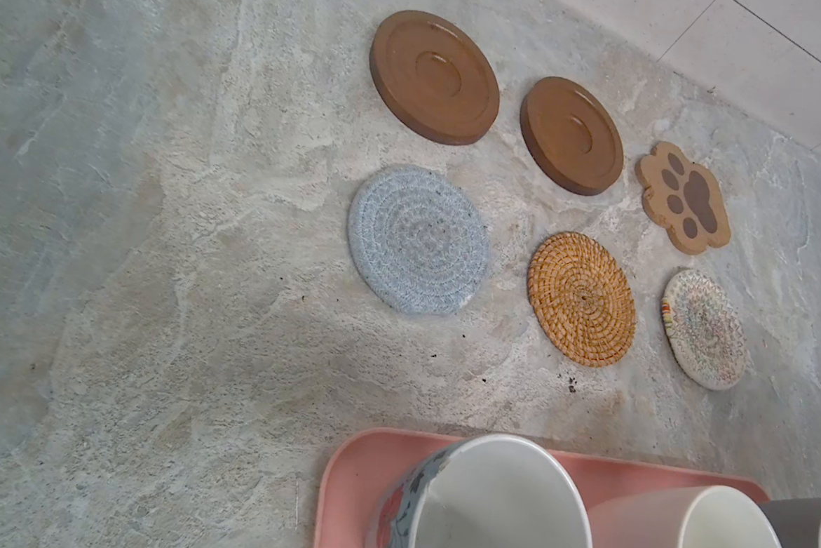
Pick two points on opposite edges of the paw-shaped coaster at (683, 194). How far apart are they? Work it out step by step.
Actual size ~ 12.1 cm
Edges: (646, 156), (725, 245)
Apparent size = sqrt((725 - 646)**2 + (245 - 156)**2) = 119 px
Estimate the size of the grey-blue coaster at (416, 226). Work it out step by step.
Actual size ~ 10.5 cm
Edges: (418, 168), (418, 313)
Apparent size = 313 - 168 = 145 px
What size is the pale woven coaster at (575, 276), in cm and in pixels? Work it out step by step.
Actual size ~ 10.7 cm
Edges: (551, 236), (614, 362)
Apparent size = sqrt((614 - 551)**2 + (362 - 236)**2) = 141 px
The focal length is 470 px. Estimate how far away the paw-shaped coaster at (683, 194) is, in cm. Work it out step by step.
Depth = focal length * actual size / apparent size = 470 * 12.1 / 119 = 47.8 cm
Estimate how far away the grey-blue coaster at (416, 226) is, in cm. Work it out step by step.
Depth = focal length * actual size / apparent size = 470 * 10.5 / 145 = 34.0 cm
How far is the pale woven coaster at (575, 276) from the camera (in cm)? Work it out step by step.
Depth = focal length * actual size / apparent size = 470 * 10.7 / 141 = 35.7 cm
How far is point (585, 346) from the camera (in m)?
0.369
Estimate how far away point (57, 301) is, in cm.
23.3
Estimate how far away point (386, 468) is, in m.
0.275
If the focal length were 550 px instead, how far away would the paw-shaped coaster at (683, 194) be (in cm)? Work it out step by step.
Depth = focal length * actual size / apparent size = 550 * 12.1 / 119 = 55.9 cm
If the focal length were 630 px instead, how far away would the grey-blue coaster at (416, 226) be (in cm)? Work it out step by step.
Depth = focal length * actual size / apparent size = 630 * 10.5 / 145 = 45.6 cm
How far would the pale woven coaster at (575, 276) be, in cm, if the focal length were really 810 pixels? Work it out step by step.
Depth = focal length * actual size / apparent size = 810 * 10.7 / 141 = 61.5 cm
